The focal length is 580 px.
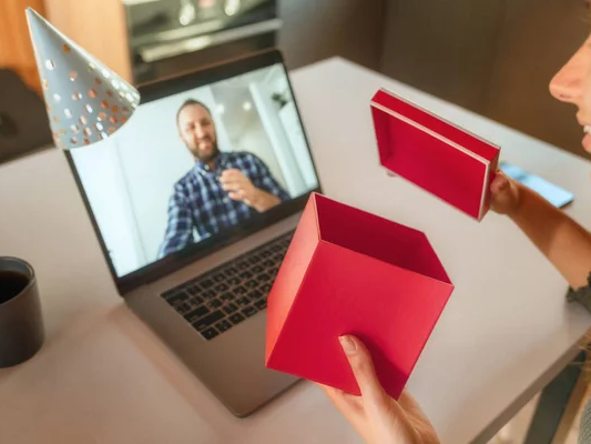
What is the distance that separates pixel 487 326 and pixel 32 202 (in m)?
0.68

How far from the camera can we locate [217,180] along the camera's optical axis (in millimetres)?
776

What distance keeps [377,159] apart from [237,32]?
138 centimetres

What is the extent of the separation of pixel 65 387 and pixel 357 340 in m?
0.32

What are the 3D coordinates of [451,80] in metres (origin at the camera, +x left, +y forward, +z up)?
(-0.66, 2.45, 0.60)

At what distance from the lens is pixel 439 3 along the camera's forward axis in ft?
7.75

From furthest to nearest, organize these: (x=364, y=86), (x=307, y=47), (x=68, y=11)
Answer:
1. (x=307, y=47)
2. (x=68, y=11)
3. (x=364, y=86)

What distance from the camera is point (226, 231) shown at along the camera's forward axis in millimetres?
798

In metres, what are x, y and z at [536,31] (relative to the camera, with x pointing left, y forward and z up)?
(-0.87, 2.08, 0.69)

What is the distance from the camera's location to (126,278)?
2.32 feet

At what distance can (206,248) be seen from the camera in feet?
2.56

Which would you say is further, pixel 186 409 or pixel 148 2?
pixel 148 2

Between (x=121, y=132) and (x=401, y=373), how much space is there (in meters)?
0.43

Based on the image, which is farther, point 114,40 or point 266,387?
point 114,40

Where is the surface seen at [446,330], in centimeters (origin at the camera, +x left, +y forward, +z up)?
(-18, 70, -13)

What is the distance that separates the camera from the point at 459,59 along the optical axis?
2384mm

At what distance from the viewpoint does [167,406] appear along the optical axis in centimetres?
60

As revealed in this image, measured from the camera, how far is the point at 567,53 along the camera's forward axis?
6.61 ft

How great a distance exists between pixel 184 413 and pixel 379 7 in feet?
7.74

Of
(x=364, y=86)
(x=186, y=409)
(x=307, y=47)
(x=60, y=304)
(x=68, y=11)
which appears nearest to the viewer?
(x=186, y=409)

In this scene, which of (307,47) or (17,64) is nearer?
(17,64)

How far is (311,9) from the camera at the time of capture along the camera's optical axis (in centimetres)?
237

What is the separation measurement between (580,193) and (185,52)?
5.26 feet
